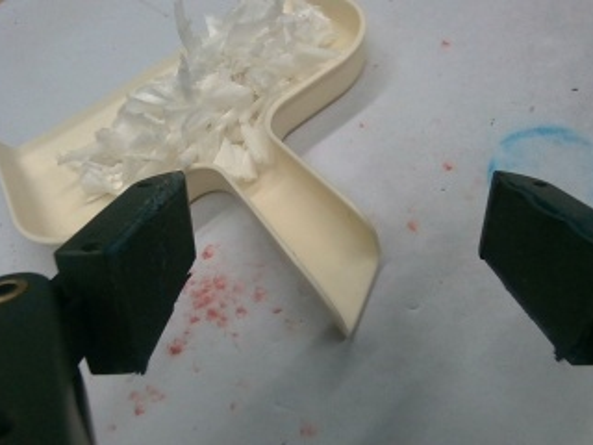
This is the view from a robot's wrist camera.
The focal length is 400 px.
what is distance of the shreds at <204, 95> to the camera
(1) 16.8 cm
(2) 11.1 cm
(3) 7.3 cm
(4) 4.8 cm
(1) 16.8 cm
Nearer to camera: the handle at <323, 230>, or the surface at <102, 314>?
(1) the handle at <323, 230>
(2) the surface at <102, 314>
(2) the surface at <102, 314>
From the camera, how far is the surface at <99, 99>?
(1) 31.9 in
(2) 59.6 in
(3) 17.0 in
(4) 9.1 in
(4) 9.1 in
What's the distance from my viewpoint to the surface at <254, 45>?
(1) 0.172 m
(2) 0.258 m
(1) 0.172 m
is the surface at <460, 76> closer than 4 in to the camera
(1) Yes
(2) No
(2) No
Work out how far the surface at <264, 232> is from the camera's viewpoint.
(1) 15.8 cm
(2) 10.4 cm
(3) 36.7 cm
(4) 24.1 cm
(1) 15.8 cm
